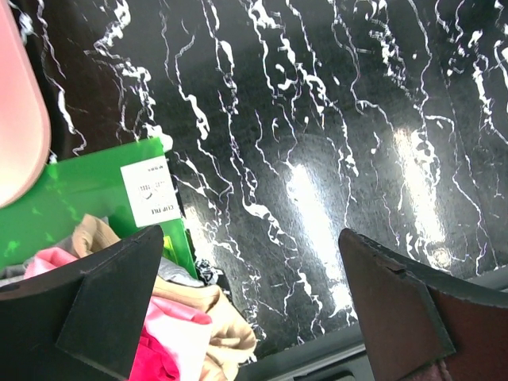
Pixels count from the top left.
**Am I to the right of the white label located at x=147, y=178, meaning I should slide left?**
Yes.

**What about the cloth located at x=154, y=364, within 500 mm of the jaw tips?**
Yes.

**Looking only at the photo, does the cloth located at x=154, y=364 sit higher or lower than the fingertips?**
Lower.

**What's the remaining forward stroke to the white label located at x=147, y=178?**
Roughly 15.5 cm.

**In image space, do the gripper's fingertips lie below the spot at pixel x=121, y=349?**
No.

